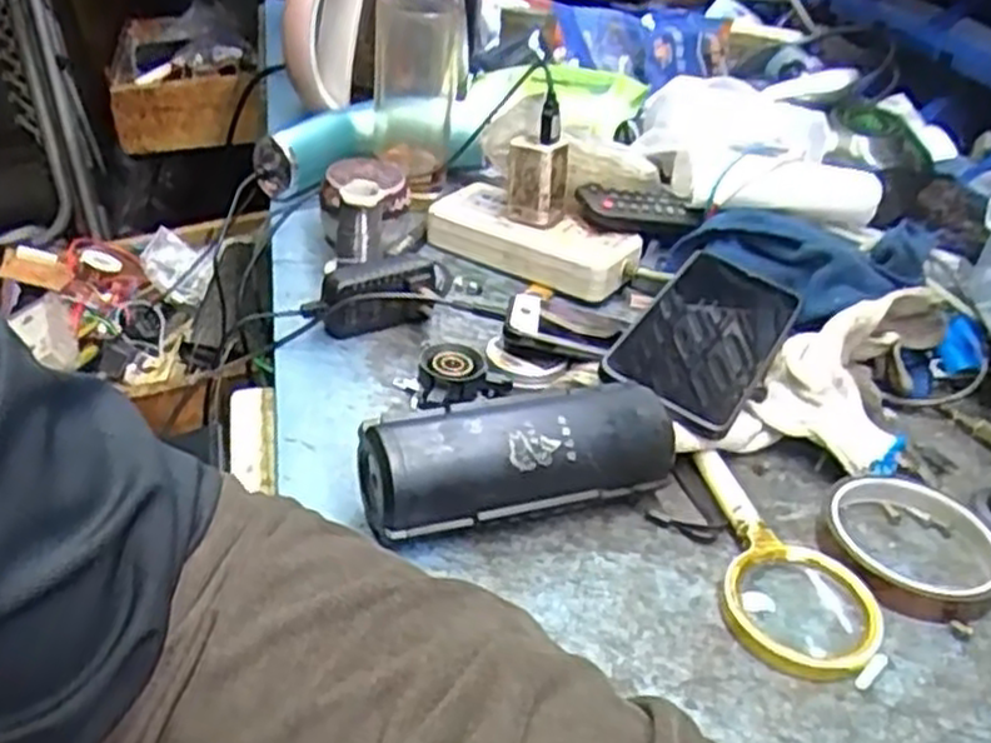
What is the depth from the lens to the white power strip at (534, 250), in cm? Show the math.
Edges: (428, 210), (626, 279)
Real size across the line of sight ≈ 15.3 cm
Size in pixels = sqrt((626 - 428)^2 + (279 - 210)^2) = 210 px
Focal length ≈ 930 px
Distance = focal length * real size / size in pixels = 930 * 15.3 / 210 = 67.8 cm
